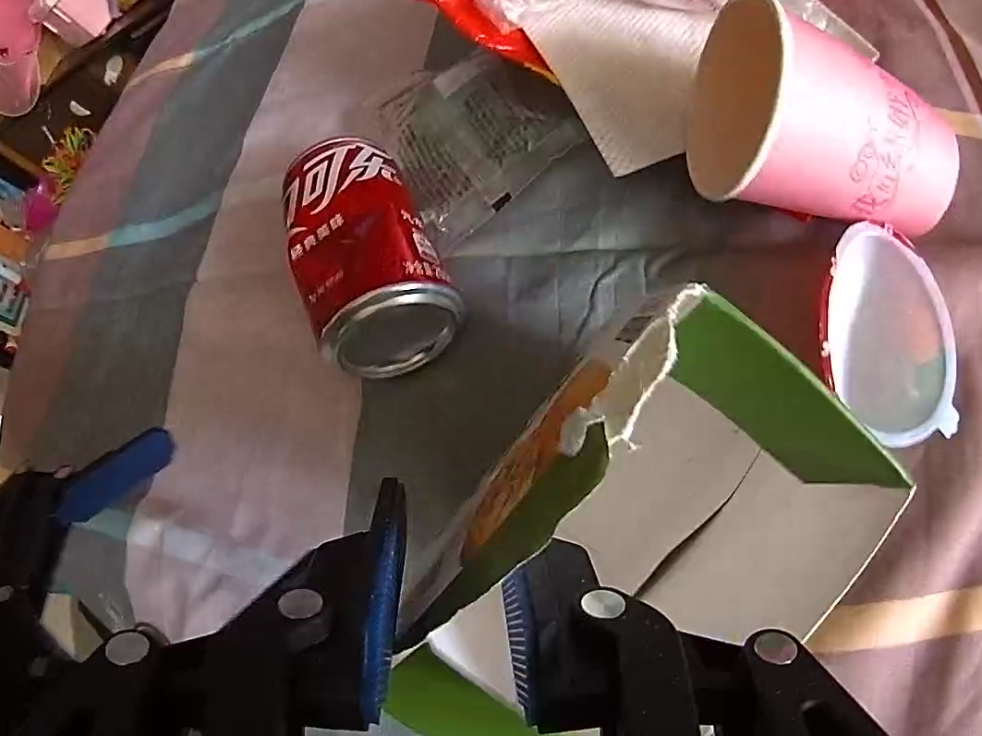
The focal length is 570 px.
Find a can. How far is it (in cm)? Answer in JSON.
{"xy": [365, 250], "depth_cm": 20.0}
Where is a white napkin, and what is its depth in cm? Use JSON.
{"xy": [633, 38], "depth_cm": 19.6}
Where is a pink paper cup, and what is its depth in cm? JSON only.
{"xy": [818, 130], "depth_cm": 12.3}
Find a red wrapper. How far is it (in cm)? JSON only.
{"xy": [458, 3], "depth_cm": 20.1}
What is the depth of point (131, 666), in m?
0.06
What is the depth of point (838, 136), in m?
0.12
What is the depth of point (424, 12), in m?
0.32
